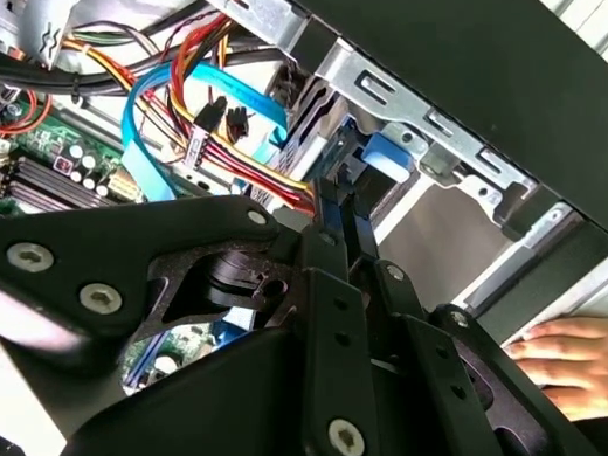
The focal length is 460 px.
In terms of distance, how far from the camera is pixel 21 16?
22.7cm

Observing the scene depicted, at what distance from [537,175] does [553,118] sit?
1.9 centimetres

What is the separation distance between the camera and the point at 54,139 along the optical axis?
303mm

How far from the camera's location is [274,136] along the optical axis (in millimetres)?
226

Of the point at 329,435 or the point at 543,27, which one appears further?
the point at 543,27

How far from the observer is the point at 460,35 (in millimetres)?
126

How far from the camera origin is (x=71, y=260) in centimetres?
7.3

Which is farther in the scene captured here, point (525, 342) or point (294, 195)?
point (525, 342)

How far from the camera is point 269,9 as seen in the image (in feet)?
0.41

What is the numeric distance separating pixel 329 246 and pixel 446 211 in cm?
16.2

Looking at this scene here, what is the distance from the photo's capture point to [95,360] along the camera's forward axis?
0.221ft

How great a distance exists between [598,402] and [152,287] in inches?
17.14

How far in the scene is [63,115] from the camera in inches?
11.99

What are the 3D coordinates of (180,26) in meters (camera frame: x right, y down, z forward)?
(-0.073, -0.119, 0.276)

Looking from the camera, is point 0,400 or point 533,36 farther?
point 533,36

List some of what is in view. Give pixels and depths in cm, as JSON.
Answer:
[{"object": "blue bracket", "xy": [381, 159], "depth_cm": 15.6}]

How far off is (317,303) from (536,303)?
0.12m

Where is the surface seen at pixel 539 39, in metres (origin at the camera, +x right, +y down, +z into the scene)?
(0.064, -0.051, 0.127)
